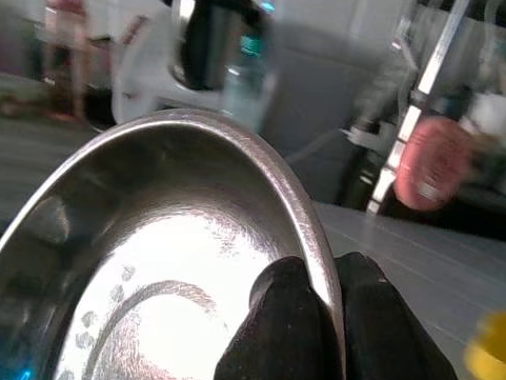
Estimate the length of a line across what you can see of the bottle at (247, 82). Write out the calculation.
Actual size: about 6.2 cm
Edge pixels: (225, 82), (263, 83)
Apparent size = sqrt((263 - 225)^2 + (83 - 82)^2) = 38 px
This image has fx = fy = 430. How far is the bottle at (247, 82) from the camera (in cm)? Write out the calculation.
Depth = focal length * actual size / apparent size = 430 * 6.2 / 38 = 70.2 cm
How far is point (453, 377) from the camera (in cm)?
6.4
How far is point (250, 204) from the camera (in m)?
0.128
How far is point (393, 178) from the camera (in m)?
0.728
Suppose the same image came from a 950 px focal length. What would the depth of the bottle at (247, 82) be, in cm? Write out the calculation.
Depth = focal length * actual size / apparent size = 950 * 6.2 / 38 = 155.0 cm
